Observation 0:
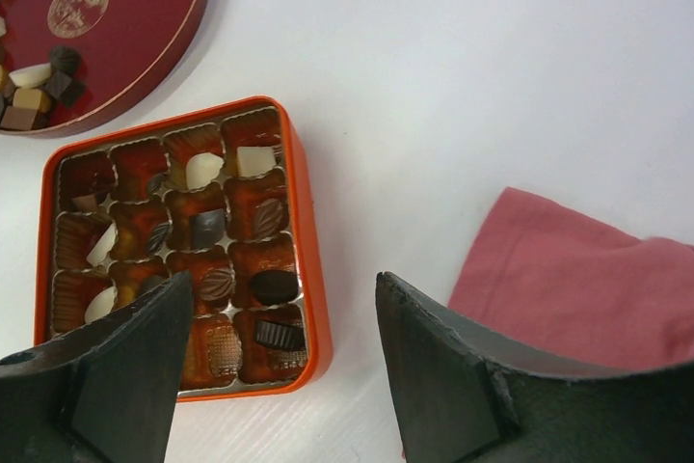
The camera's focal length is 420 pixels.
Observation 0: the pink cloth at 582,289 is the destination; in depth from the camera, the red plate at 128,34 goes closer
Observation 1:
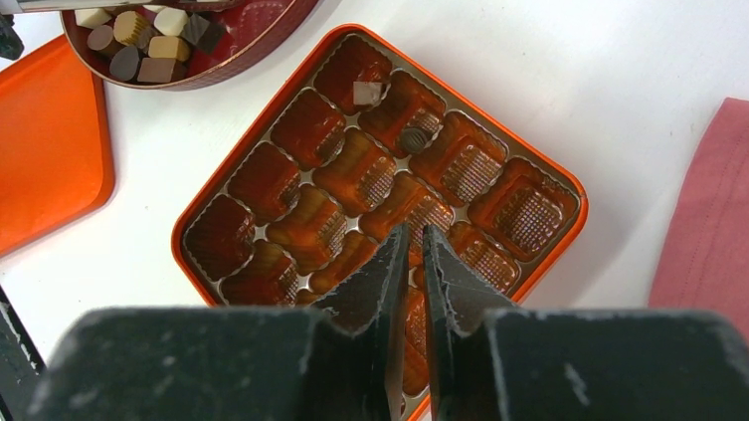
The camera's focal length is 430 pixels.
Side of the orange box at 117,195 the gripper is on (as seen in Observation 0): right
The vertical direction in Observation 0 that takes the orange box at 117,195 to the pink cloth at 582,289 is down.
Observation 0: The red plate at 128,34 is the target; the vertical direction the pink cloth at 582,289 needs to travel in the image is up.
